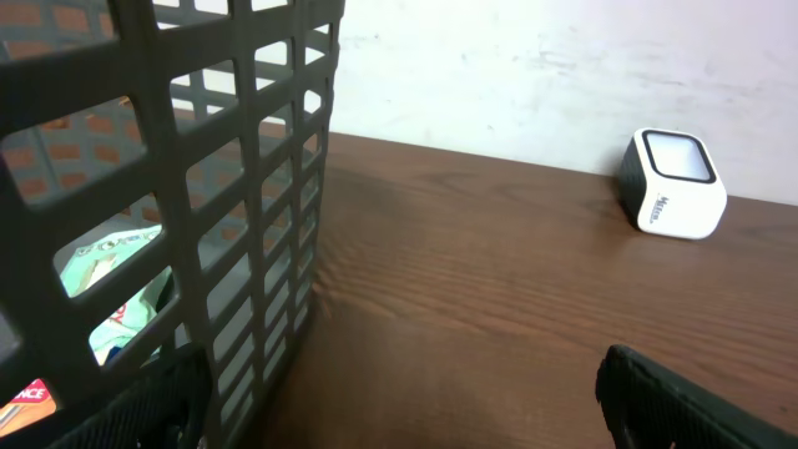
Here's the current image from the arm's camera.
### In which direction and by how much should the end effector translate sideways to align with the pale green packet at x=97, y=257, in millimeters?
left: 214 millimeters

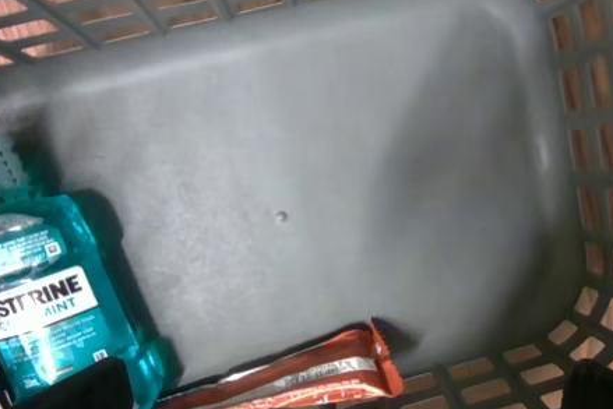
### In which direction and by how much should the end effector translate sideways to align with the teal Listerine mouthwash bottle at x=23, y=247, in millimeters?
left: 164 millimeters

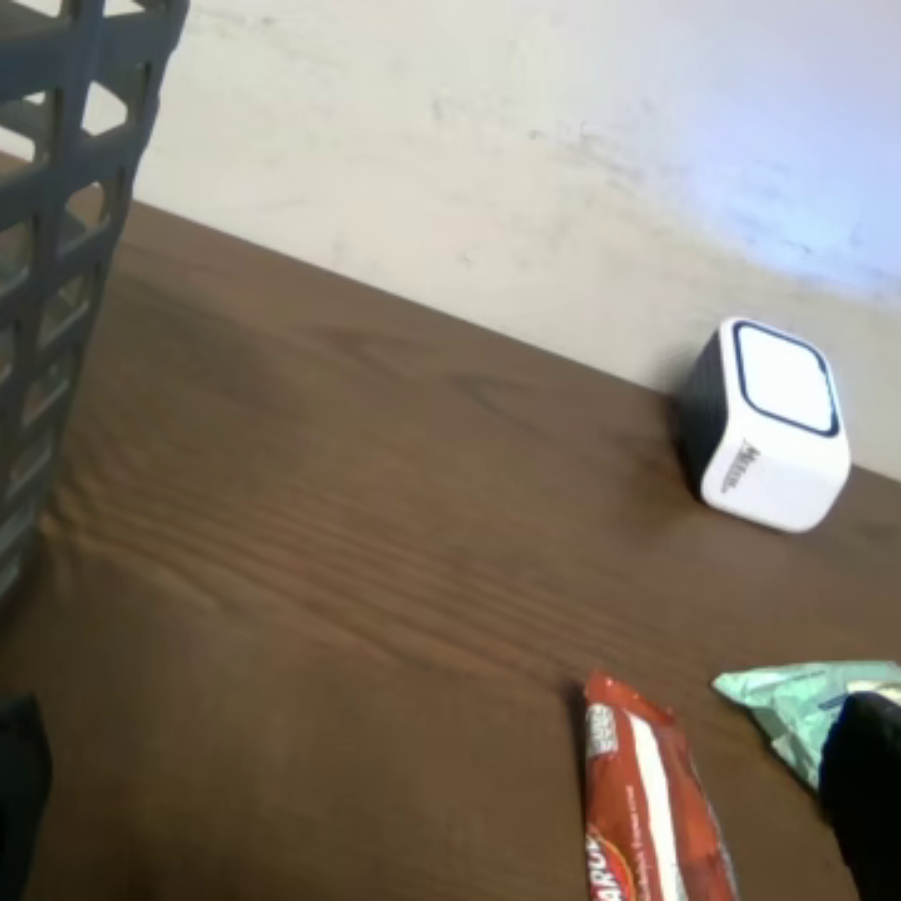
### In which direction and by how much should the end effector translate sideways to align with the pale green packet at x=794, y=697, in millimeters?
right: 161 millimeters

